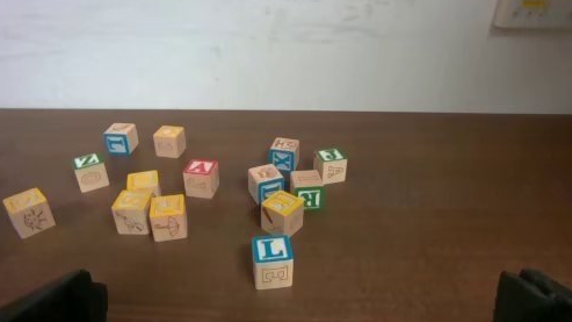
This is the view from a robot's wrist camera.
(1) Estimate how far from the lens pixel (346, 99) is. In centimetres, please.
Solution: 63 centimetres
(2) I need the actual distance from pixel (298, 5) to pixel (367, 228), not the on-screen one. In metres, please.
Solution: 0.35 metres
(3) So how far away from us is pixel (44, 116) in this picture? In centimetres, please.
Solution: 59 centimetres
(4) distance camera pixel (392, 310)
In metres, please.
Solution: 0.29 metres
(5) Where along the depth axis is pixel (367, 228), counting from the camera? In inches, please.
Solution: 15 inches
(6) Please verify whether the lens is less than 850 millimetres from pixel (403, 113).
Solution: yes
